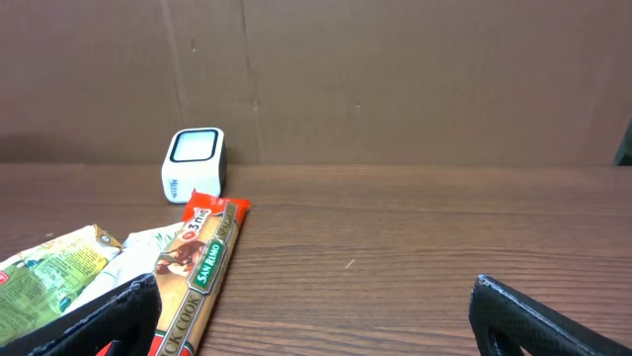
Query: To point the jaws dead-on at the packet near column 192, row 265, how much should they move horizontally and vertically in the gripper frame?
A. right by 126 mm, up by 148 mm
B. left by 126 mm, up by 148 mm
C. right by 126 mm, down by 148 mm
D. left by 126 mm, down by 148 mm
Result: D. left by 126 mm, down by 148 mm
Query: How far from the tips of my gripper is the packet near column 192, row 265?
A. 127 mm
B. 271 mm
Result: B. 271 mm
